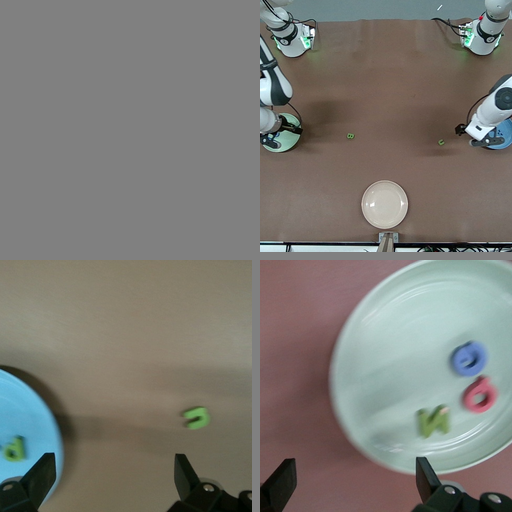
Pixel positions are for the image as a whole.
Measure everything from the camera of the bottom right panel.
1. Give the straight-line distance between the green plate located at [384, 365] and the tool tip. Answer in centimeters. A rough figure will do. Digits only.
9
